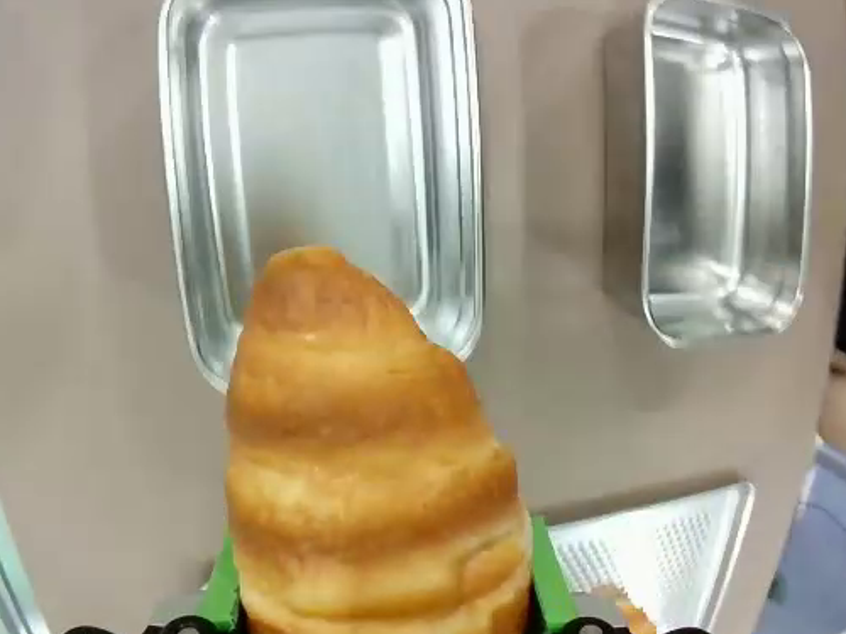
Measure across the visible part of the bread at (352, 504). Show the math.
True span ~ 5.3 cm
Edges: (228, 521), (516, 482)
Span in pixels = sqrt((516 - 228)**2 + (521 - 482)**2) = 291 px
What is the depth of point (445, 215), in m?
0.280
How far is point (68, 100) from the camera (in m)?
0.248
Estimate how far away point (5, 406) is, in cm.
28.8
